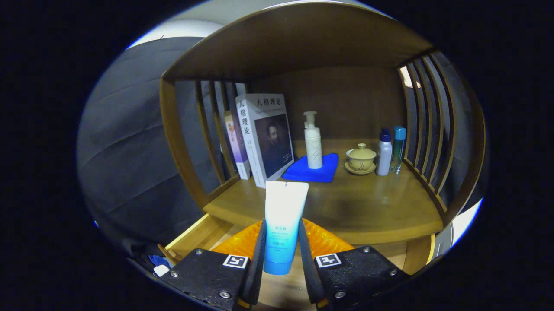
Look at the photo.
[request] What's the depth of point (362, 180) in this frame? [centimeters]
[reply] approximately 31.7 cm
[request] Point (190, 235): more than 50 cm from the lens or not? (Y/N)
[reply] N
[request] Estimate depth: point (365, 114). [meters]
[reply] approximately 0.370 m
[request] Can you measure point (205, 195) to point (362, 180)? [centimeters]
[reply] approximately 40.4 cm
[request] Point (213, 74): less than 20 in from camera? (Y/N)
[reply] Y
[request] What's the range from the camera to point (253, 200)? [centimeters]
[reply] approximately 32.2 cm
